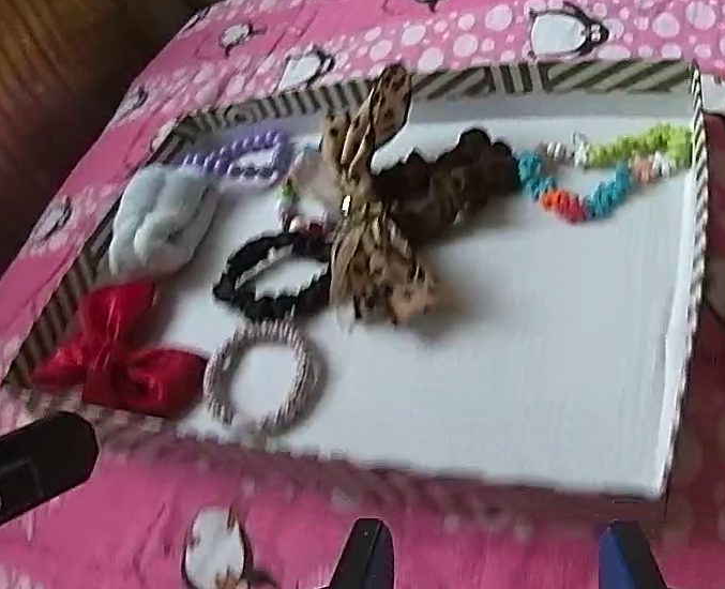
front-most of the spot at pixel 21,130, the spot at pixel 544,441	The spot at pixel 544,441
depth of the spot at pixel 119,302	343mm
the spot at pixel 298,563 depth from viewpoint	227mm
the spot at pixel 21,130 → the spot at pixel 119,302 length	417mm
the spot at pixel 579,262 camera range	266mm
depth to the spot at pixel 141,69	769mm
the spot at pixel 99,63 depth	710mm
